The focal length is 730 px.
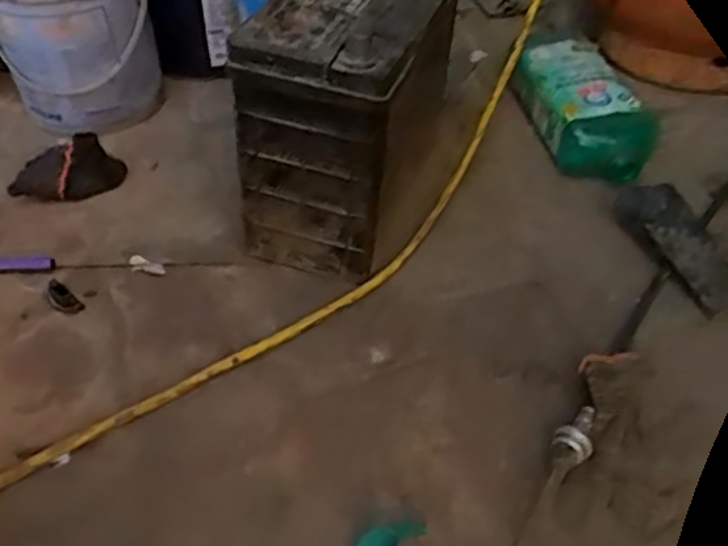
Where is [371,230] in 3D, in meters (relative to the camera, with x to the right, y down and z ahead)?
(0.006, -0.034, 0.585)

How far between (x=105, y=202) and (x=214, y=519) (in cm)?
37.4

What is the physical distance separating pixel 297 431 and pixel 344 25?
300 millimetres

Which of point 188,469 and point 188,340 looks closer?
point 188,469

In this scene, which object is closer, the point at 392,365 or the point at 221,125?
the point at 392,365

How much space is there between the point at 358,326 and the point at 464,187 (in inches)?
8.03

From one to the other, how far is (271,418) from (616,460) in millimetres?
245

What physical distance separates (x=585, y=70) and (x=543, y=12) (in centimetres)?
24.5

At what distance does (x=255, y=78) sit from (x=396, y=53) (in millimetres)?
101

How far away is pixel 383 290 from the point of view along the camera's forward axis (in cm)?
63.0

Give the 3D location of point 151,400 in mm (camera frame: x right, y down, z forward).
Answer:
(-156, 94, 539)

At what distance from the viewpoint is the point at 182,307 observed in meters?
0.618

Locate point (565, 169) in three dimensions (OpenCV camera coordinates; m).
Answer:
(0.201, -0.103, 0.728)

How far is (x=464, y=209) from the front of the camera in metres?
0.696

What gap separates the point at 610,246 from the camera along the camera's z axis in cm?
64.8

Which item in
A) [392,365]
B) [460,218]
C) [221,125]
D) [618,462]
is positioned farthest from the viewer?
[221,125]

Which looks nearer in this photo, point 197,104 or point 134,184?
point 134,184

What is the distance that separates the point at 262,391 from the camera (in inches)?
21.89

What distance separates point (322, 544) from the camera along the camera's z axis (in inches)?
18.71

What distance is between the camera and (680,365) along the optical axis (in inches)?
22.19

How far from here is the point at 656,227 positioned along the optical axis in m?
0.645

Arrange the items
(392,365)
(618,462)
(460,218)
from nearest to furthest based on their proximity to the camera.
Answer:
(618,462), (392,365), (460,218)

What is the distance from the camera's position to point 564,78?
0.731 metres
